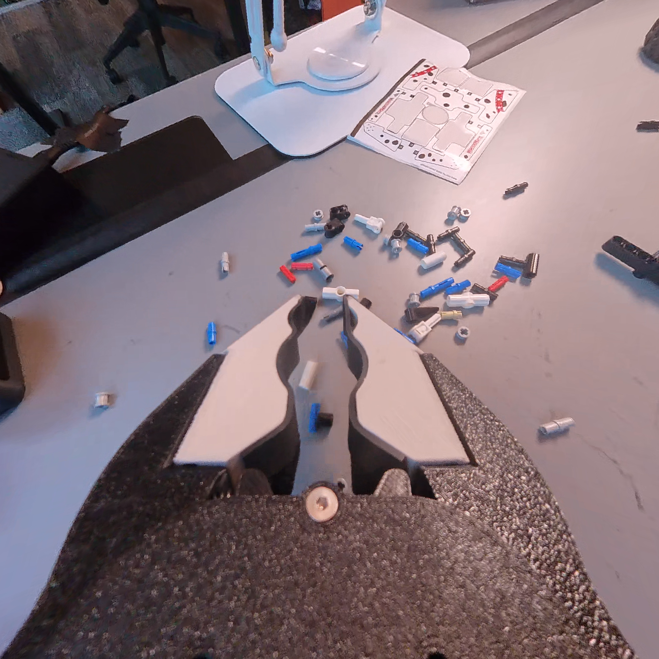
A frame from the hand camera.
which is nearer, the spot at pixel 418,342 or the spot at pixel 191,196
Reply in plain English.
Of the two, the spot at pixel 418,342 and the spot at pixel 191,196, the one nearest the camera is the spot at pixel 418,342.
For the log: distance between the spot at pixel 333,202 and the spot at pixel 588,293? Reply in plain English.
A string stretched from the spot at pixel 333,202 to the spot at pixel 588,293 would measure 18.6 centimetres.
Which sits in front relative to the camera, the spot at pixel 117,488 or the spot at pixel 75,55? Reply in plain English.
Weighing the spot at pixel 117,488 against the spot at pixel 75,55 for camera distance, the nearer is the spot at pixel 117,488.
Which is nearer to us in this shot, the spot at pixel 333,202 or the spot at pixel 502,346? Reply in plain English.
Between the spot at pixel 502,346 and the spot at pixel 333,202, the nearer to the camera turns out to be the spot at pixel 502,346.
